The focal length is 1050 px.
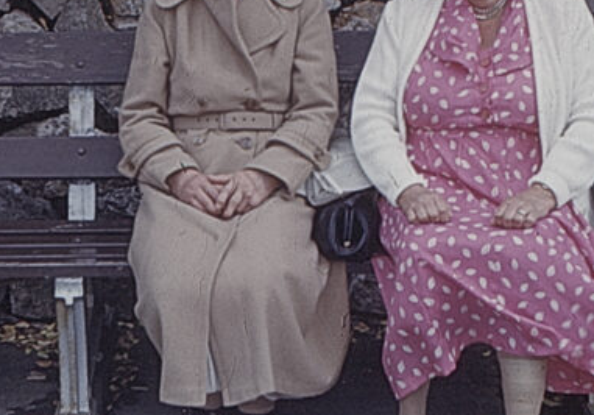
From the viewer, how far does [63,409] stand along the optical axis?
2.92m

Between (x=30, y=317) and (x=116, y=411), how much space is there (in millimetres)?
862

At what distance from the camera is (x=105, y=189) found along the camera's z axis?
398 centimetres

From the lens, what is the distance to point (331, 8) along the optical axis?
4069mm

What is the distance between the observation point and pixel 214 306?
106 inches

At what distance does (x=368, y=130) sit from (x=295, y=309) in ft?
1.79

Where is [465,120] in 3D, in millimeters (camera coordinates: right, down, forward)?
(457, -236, 2872)

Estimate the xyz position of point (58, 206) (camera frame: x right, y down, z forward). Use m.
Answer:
(-0.93, 0.00, 4.02)

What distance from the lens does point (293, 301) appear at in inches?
109

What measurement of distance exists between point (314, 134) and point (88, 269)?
74cm

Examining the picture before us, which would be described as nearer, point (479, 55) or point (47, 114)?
point (479, 55)

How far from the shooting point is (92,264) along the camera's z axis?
288cm

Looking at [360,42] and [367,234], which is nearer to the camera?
[367,234]

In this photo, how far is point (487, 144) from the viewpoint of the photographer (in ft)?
9.43

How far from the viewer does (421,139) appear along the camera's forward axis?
116 inches

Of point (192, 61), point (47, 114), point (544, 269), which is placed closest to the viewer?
point (544, 269)

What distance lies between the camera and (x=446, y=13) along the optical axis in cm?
296

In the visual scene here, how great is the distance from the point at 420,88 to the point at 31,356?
5.53 ft

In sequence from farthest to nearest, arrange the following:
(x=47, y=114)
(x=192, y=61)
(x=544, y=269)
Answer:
(x=47, y=114), (x=192, y=61), (x=544, y=269)

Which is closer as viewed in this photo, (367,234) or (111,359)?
(367,234)

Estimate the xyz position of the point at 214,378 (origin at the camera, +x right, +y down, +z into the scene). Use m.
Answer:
(-0.22, 0.45, 2.80)

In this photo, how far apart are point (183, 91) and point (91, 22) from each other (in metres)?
1.05

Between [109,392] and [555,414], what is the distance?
1371 mm
